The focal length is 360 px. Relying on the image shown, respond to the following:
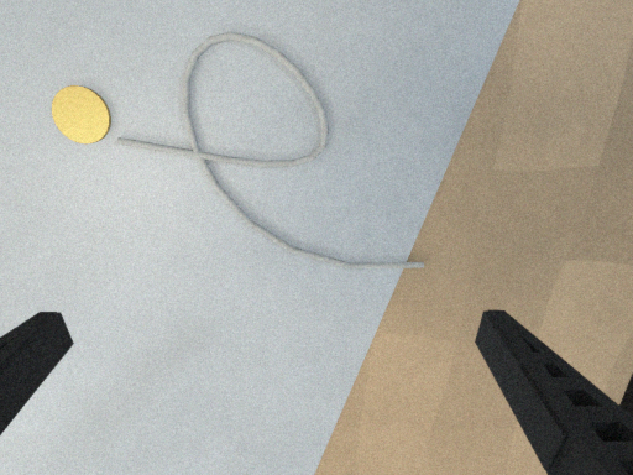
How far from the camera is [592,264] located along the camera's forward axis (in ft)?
0.663

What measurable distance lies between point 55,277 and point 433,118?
0.209m

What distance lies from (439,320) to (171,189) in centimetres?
16.3

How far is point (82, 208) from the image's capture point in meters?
0.178

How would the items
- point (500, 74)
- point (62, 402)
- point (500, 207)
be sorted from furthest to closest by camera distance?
point (62, 402) → point (500, 207) → point (500, 74)

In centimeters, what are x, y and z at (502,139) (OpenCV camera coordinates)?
(9.2, -4.8, 17.8)

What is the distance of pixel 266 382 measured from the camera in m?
0.217

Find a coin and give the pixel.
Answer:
(80, 114)

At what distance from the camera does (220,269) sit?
0.192 meters

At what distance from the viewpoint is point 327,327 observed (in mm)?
206

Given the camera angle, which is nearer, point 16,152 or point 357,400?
point 16,152

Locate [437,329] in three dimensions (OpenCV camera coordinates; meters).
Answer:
(0.071, 0.054, 0.212)

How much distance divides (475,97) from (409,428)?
0.202 m

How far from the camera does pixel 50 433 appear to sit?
222 millimetres

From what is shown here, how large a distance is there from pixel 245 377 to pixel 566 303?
0.635 ft

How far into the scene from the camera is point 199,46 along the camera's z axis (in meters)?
0.155

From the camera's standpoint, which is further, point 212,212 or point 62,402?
point 62,402

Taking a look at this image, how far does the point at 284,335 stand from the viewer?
0.207m
